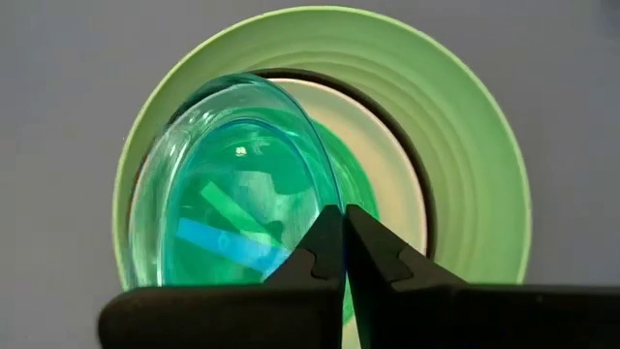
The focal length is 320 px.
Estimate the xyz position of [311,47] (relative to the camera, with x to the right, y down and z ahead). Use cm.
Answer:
(0.2, -8.4, 20.6)

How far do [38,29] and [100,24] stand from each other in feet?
0.20

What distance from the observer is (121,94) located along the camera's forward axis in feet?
0.83

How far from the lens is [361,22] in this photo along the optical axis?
19.3 centimetres

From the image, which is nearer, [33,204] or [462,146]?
[462,146]

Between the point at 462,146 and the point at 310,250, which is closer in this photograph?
the point at 310,250

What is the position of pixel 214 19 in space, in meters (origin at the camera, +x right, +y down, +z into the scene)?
(-0.075, -0.123, 0.248)

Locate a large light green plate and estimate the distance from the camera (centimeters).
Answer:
(465, 145), 18.2 centimeters

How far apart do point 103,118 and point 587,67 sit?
35.4cm

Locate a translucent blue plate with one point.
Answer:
(232,194)

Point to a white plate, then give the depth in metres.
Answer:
(393, 154), 0.184 metres

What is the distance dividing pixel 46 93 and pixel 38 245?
0.13m

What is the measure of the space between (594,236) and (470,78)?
12.7 centimetres

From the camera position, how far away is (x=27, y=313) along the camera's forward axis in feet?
0.82

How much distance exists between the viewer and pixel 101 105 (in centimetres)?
25.7

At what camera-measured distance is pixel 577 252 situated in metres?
0.19

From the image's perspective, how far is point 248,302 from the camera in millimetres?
35

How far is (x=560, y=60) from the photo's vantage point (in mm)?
205

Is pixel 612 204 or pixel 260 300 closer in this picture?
pixel 260 300

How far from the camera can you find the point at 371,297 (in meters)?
0.07
